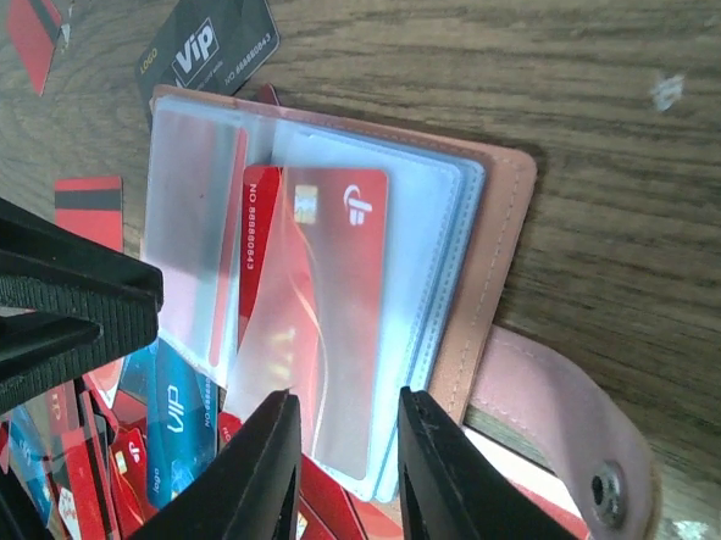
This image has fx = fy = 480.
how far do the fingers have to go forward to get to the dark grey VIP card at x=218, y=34 12.4 cm ahead.
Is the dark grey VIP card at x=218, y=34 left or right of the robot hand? Left!
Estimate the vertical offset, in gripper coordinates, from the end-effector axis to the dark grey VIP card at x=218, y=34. Move 6.9 cm up.
